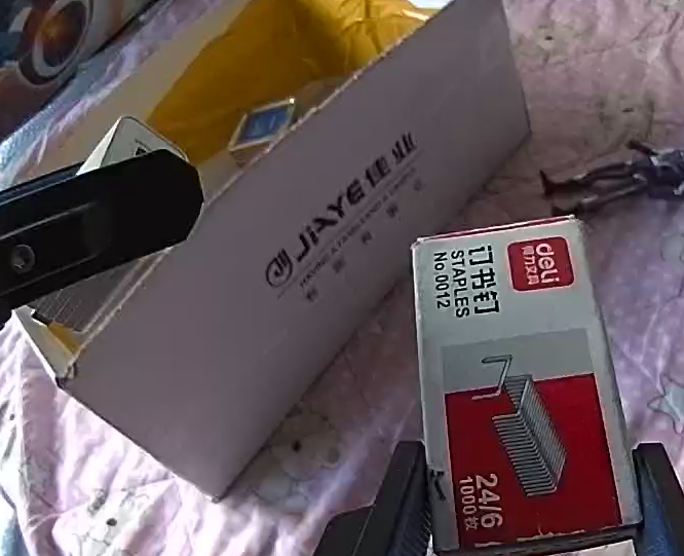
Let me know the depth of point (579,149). 37.4 centimeters
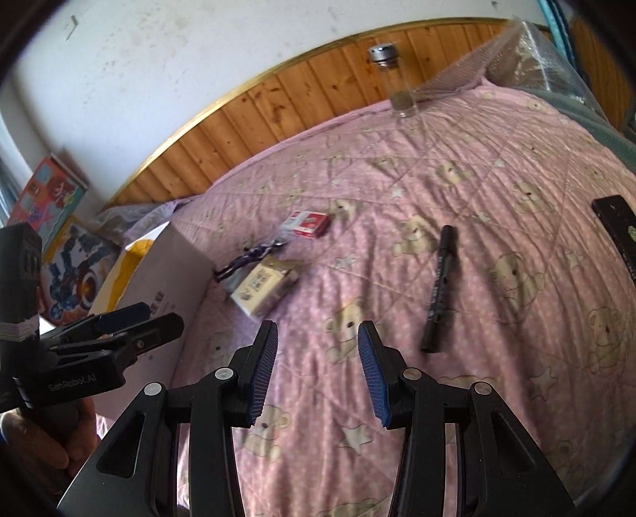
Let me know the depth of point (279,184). 50.0 centimeters
